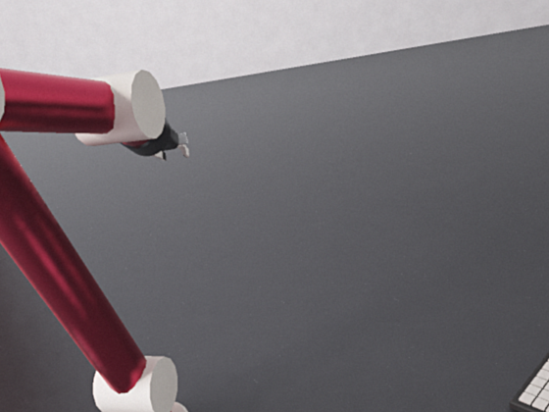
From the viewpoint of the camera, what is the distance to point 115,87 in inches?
29.41

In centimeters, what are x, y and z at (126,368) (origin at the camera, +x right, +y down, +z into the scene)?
(-21.1, 23.3, 82.3)

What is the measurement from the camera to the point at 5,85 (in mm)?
611

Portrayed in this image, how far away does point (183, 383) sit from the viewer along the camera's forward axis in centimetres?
106.2

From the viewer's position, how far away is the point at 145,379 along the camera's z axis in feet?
2.77

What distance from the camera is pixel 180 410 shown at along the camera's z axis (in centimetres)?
95.3

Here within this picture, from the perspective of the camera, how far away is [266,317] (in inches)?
46.87

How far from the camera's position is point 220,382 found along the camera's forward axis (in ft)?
3.43

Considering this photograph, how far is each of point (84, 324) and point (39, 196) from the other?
187 mm

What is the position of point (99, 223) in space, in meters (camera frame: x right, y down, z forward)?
(-0.534, 0.052, 1.769)

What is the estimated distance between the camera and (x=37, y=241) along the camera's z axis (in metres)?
0.67

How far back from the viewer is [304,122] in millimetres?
2175

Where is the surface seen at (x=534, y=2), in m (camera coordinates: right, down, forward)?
(1.060, -0.828, 2.557)
